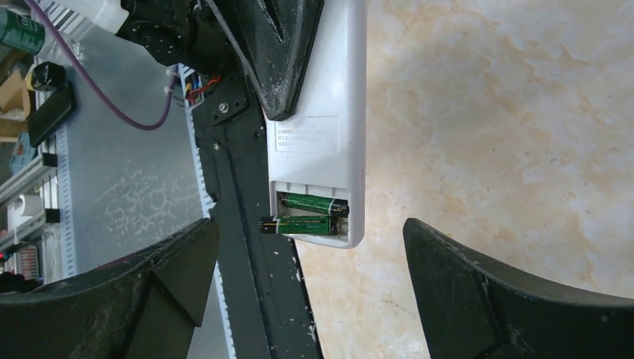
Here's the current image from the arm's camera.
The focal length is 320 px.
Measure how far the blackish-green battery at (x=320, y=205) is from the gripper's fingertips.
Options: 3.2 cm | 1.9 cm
1.9 cm
